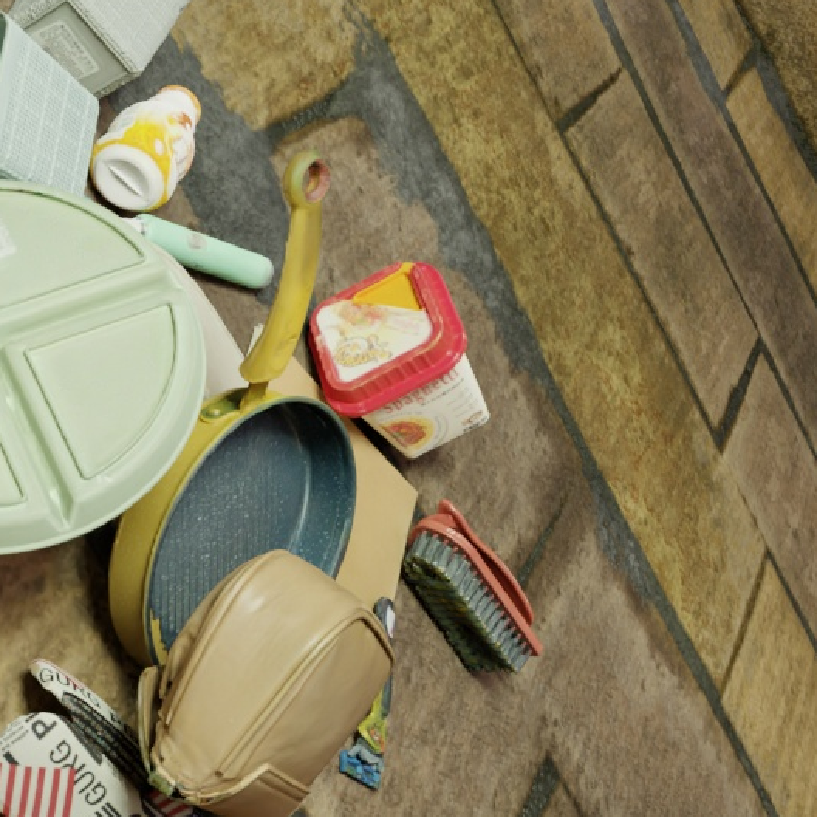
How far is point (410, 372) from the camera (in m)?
1.06
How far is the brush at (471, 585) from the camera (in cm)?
113.5
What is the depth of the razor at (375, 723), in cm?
103.4
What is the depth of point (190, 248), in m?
0.99
